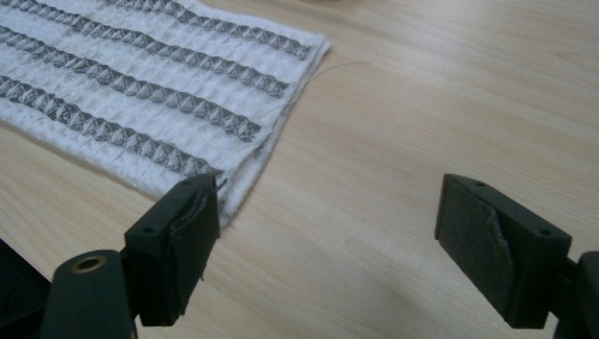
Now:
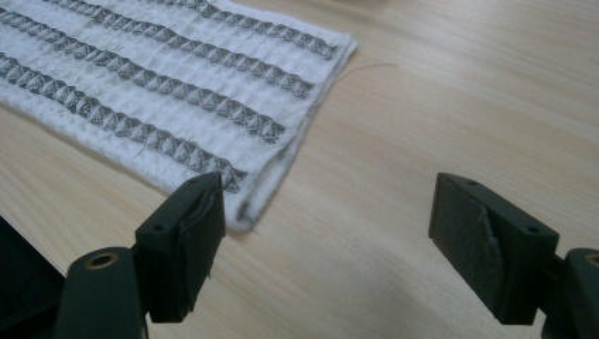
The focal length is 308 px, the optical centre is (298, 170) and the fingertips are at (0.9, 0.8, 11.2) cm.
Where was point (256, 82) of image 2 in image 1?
[232, 84]
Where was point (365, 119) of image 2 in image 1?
[338, 115]
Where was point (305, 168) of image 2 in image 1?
[281, 165]
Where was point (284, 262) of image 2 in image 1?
[262, 255]
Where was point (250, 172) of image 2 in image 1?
[226, 170]
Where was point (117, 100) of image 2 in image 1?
[97, 106]
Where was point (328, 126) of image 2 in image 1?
[302, 123]
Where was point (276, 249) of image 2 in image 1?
[253, 243]
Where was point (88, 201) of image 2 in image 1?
[69, 205]
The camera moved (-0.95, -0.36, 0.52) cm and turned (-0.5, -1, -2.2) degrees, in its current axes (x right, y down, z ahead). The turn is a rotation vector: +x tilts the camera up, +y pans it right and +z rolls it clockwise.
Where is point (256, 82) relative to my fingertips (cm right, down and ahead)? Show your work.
Match in image 1: (232, 84)
Lens distortion: small
Without the rotation = (232, 84) rotated by (0.5, 1, 2.2) degrees = (241, 79)
Shift in x = 241 − 256 = -15 px
Pixels from centre = 241 − 298 = -57 px
Depth = (focal length × move right − pixels from centre × move ahead) ÷ shift = (308 × (-0.95) − (-57) × 0.52) ÷ (-15) = (-292.6 − (-29.64)) ÷ (-15) = -262.96 ÷ (-15) = 17.5 cm
Right of the camera = (x − centre x) × depth ÷ focal length = (256 − 298) × 17.5 ÷ 308 = -2.4 cm
Down from the camera = (y − centre y) × depth ÷ focal length = (82 − 170) × 17.5 ÷ 308 = -5.0 cm
Offset = (right, down, depth) − fingertips = (-2.4, -5.0, 17.5) − (0.9, 0.8, 11.2) = (-3.3, -5.8, 6.3) cm
Between the fingers? no
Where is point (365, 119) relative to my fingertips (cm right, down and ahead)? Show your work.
Match in image 1: (338, 115)
Lens distortion: small
Without the rotation = (338, 115) rotated by (0.5, 1, 2.2) degrees = (346, 114)
Shift in x = 346 − 365 = -19 px
Pixels from centre = 346 − 298 = 48 px
Depth = (focal length × move right − pixels from centre × move ahead) ÷ shift = (308 × (-0.95) − 48 × 0.52) ÷ (-19) = (-292.6 − 24.96) ÷ (-19) = -317.56 ÷ (-19) = 16.7 cm
Right of the camera = (x − centre x) × depth ÷ focal length = (365 − 298) × 16.7 ÷ 308 = 3.6 cm
Down from the camera = (y − centre y) × depth ÷ focal length = (119 − 170) × 16.7 ÷ 308 = -2.8 cm
Offset = (right, down, depth) − fingertips = (3.6, -2.8, 16.7) − (0.9, 0.8, 11.2) = (2.7, -3.6, 5.5) cm
Between the fingers? no
